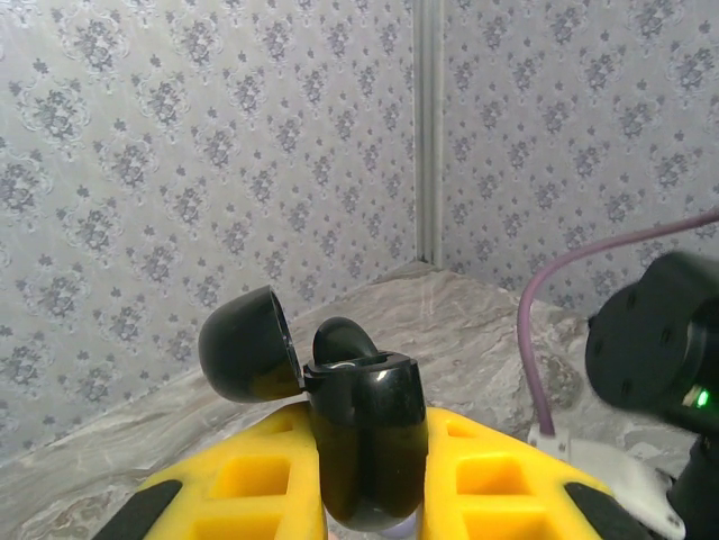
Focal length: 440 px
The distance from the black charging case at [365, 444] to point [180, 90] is 23.2 inches.
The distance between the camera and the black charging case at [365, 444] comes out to 2.7 inches.
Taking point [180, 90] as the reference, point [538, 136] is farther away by 7.3 inches.
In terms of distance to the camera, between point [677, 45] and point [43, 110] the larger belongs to point [677, 45].
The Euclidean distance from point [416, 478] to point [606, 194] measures 28.8 inches.
